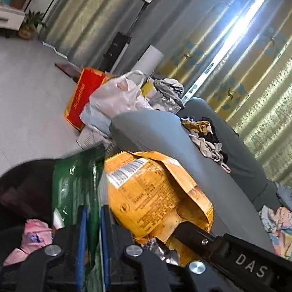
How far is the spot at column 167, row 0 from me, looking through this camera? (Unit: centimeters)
about 162.1 centimeters
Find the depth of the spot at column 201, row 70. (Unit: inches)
about 65.9 inches
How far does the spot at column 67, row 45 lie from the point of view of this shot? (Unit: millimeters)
about 2097 millimeters
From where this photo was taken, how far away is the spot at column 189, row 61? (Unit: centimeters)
about 169.4 centimeters
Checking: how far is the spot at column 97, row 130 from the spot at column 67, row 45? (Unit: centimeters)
about 171.7 centimeters
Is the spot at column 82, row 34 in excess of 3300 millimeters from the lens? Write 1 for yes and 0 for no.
0
